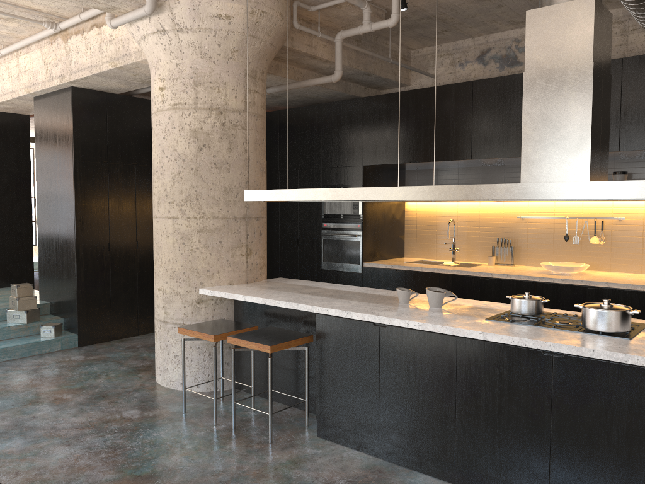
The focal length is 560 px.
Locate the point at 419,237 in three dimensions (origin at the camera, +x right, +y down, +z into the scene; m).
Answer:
(1.33, -0.06, 7.69)

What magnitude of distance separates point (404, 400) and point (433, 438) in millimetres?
277

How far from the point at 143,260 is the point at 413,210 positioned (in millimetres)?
3658

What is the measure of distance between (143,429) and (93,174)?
141 inches

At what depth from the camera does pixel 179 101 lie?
16.0ft

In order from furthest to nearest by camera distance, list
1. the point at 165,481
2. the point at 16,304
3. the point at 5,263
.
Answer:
the point at 5,263
the point at 16,304
the point at 165,481

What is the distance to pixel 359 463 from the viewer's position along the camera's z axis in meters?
3.61

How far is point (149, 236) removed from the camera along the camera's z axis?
7.22 meters

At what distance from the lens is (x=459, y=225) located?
7.30m

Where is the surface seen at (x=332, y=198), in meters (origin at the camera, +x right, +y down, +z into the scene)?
(0.08, -0.32, 4.09)

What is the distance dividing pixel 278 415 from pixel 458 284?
2.75 m

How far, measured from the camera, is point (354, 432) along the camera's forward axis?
12.4ft

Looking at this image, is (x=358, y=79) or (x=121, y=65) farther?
(x=358, y=79)

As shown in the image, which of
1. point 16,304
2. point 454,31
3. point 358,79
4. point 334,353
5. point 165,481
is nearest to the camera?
point 165,481

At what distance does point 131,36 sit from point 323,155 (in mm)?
2940

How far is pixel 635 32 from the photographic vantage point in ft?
19.4

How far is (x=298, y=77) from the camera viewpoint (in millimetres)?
6703

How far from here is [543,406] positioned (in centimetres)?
296

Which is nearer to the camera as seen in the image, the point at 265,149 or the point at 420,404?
the point at 420,404

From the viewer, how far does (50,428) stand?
164 inches

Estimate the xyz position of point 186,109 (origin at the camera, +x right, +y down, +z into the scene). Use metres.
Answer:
(-1.18, -1.15, 4.85)

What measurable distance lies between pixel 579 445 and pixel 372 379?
1.29m

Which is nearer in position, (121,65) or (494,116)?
(121,65)
